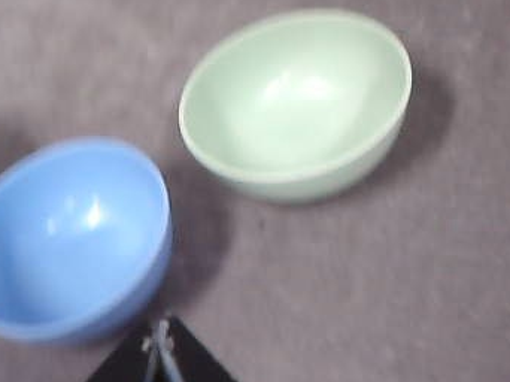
From the tips of the fingers, how far forward along the approach axis is the blue bowl at x=63, y=251?
Answer: Approximately 29.0 cm
Is the fingertip distance to the green bowl at x=291, y=111 shorter than 80 cm? Yes or no?
Answer: Yes
Side offset from my fingertips to the blue bowl at x=63, y=251?
Answer: Left: 6.3 cm
